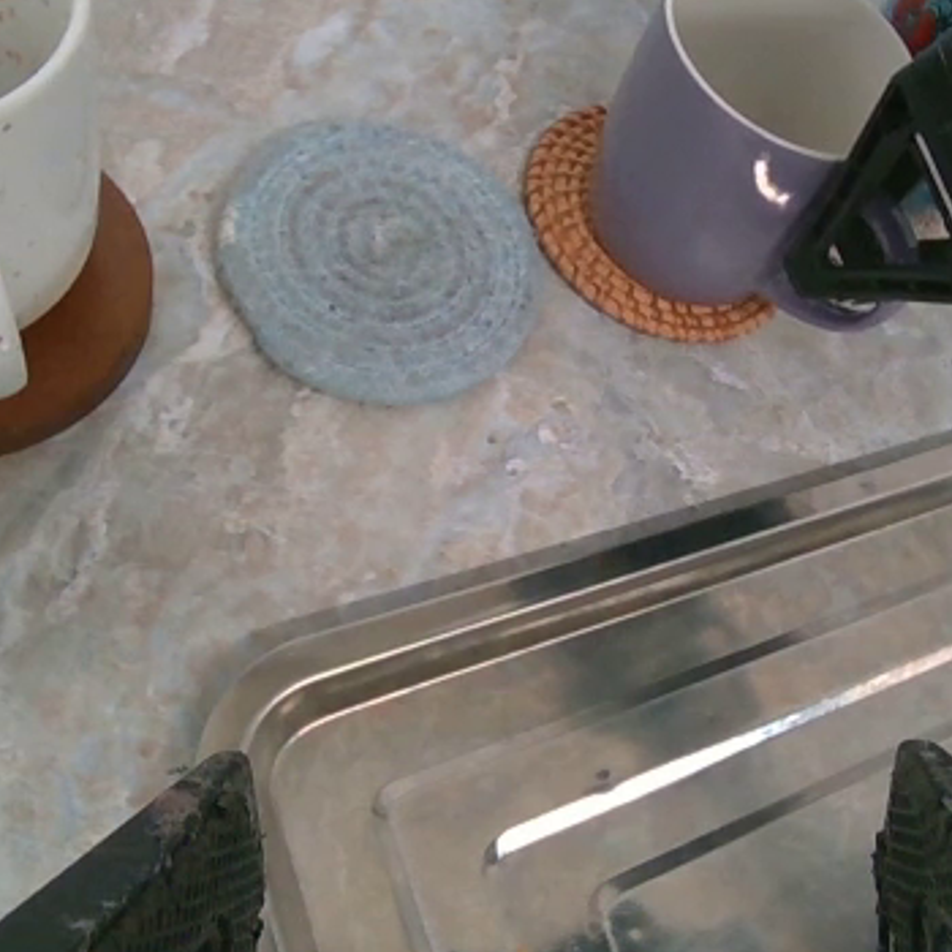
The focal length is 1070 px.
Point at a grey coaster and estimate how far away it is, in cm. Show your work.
Location: (376, 257)
Edges: (218, 257), (531, 270)
Apparent size = √((531 - 218)² + (270 - 257)²) = 313 px
Actual size ≈ 10.1 cm
Depth = focal length × actual size / apparent size = 1070 × 10.1 / 313 = 34.5 cm
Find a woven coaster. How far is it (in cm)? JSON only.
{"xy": [564, 161], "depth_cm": 39.0}
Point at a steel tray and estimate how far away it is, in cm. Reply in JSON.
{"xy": [575, 784], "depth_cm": 29.2}
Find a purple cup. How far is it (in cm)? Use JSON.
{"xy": [762, 66], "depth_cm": 36.6}
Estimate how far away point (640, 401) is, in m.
0.358
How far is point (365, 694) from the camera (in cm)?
28.4
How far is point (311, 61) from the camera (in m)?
0.380
